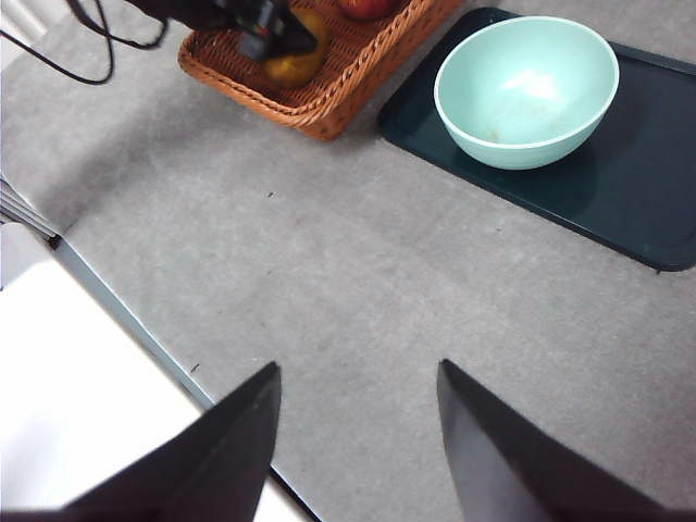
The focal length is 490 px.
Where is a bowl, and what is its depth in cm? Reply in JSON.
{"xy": [527, 91], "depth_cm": 39.5}
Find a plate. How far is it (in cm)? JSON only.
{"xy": [642, 196], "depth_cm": 33.7}
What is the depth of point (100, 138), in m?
0.535
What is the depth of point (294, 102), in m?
0.464
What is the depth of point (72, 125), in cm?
56.1
